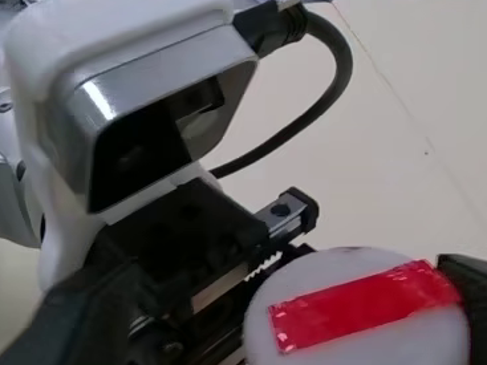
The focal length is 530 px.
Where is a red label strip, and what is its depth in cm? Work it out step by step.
Position in the image: (378, 300)
Edges: (274, 330), (446, 279)
Size in pixels = √((446 − 274)² + (330 − 279)²) = 179 px
Physical size ≈ 3.1 cm
Distance = focal length × physical size ÷ size in pixels = 530 × 3.1 ÷ 179 = 9.2 cm
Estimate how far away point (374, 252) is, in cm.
10.1
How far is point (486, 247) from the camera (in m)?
0.338
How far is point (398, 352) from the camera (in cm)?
8.2
